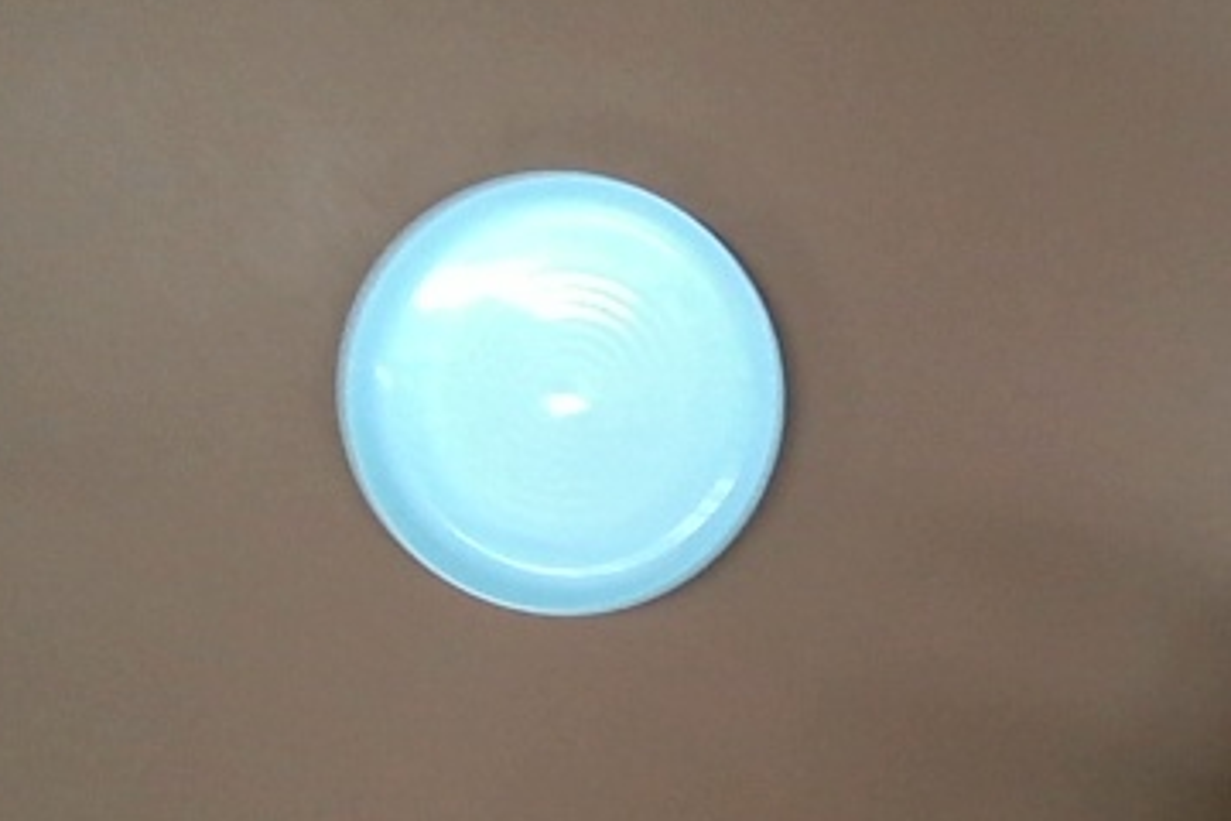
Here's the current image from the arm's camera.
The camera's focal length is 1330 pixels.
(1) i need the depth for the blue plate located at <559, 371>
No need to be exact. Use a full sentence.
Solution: The distance from the camera to the blue plate located at <559, 371> comes out to 57 cm.
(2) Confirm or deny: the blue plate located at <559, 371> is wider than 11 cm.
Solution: yes
